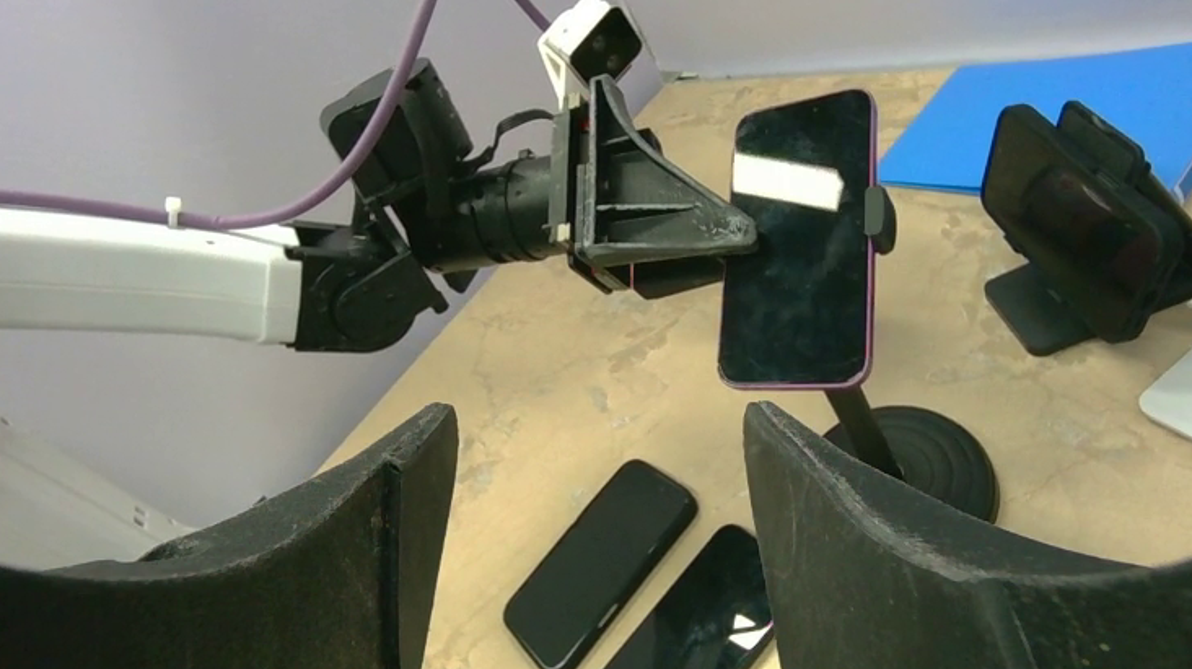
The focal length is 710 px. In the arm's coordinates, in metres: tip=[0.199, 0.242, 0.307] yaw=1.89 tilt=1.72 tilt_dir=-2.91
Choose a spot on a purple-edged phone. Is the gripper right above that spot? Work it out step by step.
Purple-edged phone: pixel (798, 287)
Where the gripper would land: below the picture
Error right in the picture ≈ 0.036 m
Error up in the picture ≈ 0.156 m
Picture right, in the arm's axes = (cos(yaw), sin(yaw)) = (cos(1.89), sin(1.89)) = (-0.314, 0.949)
Picture up, in the arm's axes = (-sin(yaw), cos(yaw)) = (-0.949, -0.314)
Move = error right · picture right + error up · picture up = 0.036 · (-0.314, 0.949) + 0.156 · (-0.949, -0.314) = (-0.159, -0.015) m
New position = tip + move = (0.199, 0.242) + (-0.159, -0.015) = (0.040, 0.227) m
Distance to move = √((-0.159)² + (-0.015)²) = 0.160 m
Lined up (within 0.02 m)? 0.160 ≥ 0.02, so no
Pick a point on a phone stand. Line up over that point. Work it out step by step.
Phone stand: pixel (917, 437)
Where the gripper would land: below the picture
Error right in the picture ≈ 0.059 m
Error up in the picture ≈ 0.178 m
Picture right, in the arm's axes = (cos(yaw), sin(yaw)) = (cos(1.89), sin(1.89)) = (-0.314, 0.949)
Picture up, in the arm's axes = (-sin(yaw), cos(yaw)) = (-0.949, -0.314)
Move = error right · picture right + error up · picture up = 0.059 · (-0.314, 0.949) + 0.178 · (-0.949, -0.314) = (-0.187, 0.000) m
New position = tip + move = (0.199, 0.242) + (-0.187, 0.000) = (0.012, 0.242) m
Distance to move = √((-0.187)² + 0.000²) = 0.187 m
Already lined up (within 0.02 m)? 0.187 ≥ 0.02, so no
